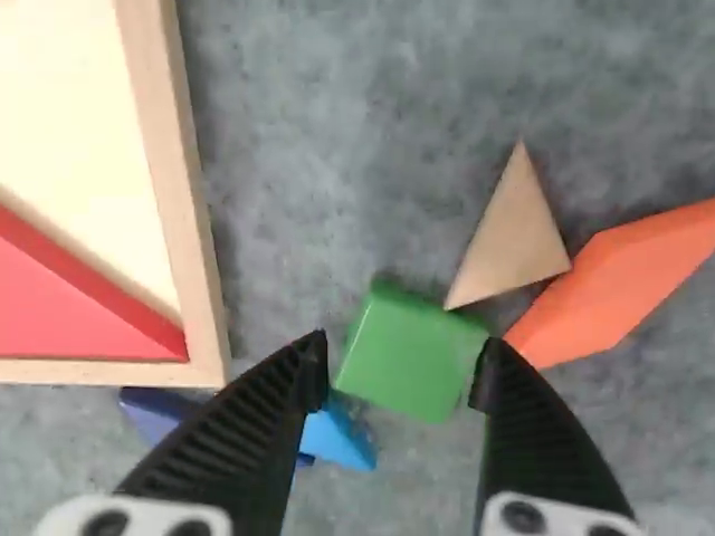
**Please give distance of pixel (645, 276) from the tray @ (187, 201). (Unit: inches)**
5

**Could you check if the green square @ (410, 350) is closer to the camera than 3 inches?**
no

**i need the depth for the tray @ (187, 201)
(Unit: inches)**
5

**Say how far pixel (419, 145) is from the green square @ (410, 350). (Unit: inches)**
2

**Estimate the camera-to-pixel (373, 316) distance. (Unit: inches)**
5

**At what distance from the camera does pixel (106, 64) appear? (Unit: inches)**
5

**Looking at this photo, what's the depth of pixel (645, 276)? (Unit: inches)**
5

